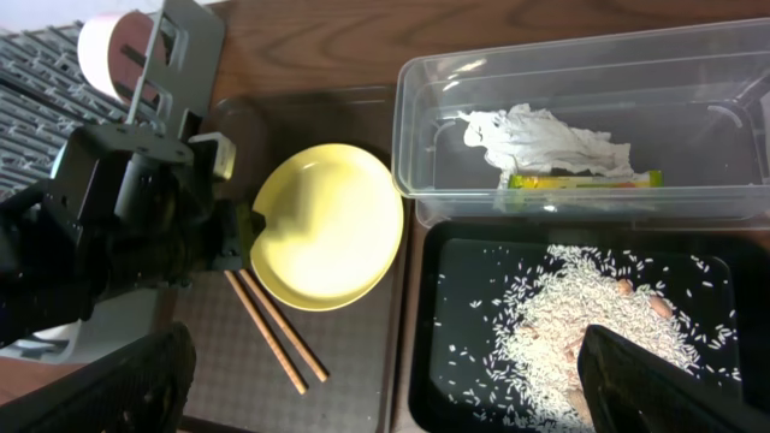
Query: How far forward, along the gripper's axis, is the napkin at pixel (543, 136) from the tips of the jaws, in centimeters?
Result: The napkin at pixel (543, 136) is 30.3 centimeters ahead.
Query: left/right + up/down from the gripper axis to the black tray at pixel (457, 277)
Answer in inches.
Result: Shift 2.9 inches to the right and 5.8 inches down.
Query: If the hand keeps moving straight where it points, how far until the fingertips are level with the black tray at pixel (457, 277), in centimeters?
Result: Still 25.7 centimeters.
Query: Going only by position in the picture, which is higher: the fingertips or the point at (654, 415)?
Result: The fingertips are higher in the picture.
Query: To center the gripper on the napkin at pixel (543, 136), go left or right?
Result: Confirmed: right.
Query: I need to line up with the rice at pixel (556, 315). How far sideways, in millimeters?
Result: Maybe 158 millimeters to the right.
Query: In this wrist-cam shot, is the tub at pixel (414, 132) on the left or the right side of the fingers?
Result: My answer: right.
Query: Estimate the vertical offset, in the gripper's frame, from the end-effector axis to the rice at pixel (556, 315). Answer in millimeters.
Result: In the tool frame, the vertical correction needed to align with the rice at pixel (556, 315) is 159 millimeters down.
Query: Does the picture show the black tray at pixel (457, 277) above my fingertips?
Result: Yes.
